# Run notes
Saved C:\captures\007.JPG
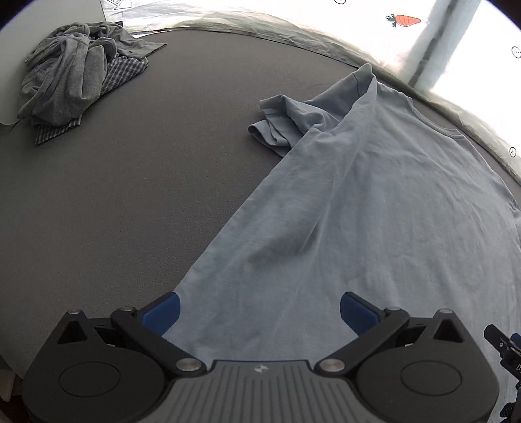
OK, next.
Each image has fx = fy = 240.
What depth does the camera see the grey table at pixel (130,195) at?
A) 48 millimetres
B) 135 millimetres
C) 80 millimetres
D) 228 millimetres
D) 228 millimetres
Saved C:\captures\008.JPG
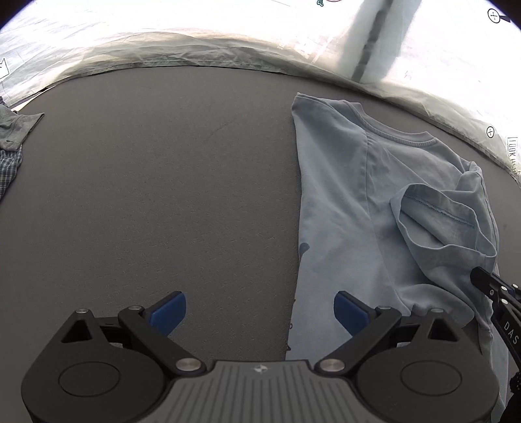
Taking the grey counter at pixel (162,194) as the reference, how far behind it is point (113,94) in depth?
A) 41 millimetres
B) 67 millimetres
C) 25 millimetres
B) 67 millimetres
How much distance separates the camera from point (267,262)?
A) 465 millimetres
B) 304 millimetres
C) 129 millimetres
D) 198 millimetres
D) 198 millimetres
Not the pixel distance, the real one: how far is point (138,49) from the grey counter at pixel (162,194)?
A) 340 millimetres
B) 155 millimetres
A) 340 millimetres
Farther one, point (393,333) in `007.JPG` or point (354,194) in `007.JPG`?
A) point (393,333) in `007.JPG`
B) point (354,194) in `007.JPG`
B) point (354,194) in `007.JPG`
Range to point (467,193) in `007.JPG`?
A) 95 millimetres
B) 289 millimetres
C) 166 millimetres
B) 289 millimetres
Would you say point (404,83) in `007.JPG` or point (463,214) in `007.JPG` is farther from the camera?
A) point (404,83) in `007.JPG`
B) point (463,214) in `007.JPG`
A) point (404,83) in `007.JPG`
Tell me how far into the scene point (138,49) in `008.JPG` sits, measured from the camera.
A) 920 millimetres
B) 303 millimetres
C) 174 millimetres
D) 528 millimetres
B) 303 millimetres
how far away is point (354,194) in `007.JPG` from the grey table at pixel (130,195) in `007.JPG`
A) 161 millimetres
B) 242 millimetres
B) 242 millimetres
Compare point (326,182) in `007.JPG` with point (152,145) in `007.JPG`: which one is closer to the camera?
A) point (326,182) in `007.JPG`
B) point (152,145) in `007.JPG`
A) point (326,182) in `007.JPG`
